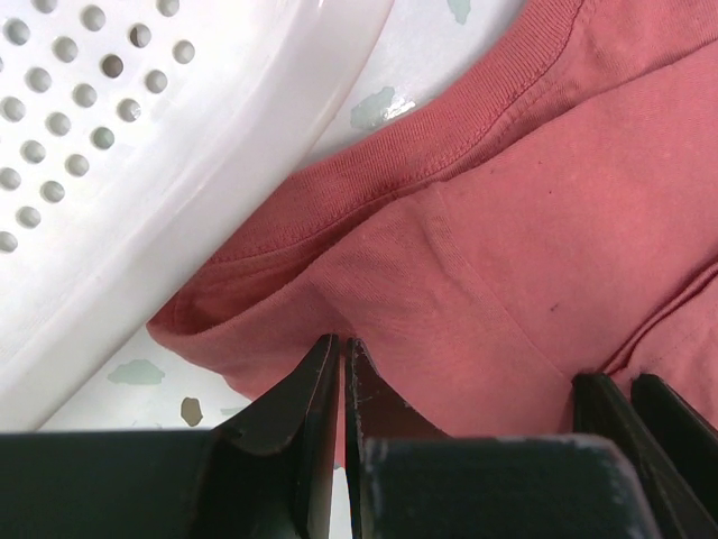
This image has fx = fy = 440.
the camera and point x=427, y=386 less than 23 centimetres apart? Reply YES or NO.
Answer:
YES
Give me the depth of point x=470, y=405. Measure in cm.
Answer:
Somewhere near 17.9 centimetres.
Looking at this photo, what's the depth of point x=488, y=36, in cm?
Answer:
It's about 13.6 centimetres away.
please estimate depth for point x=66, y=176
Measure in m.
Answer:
About 0.134 metres.
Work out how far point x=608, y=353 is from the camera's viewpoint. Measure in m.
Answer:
Its depth is about 0.177 metres.
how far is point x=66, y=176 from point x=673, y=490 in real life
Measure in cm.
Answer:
It's about 20.7 centimetres.
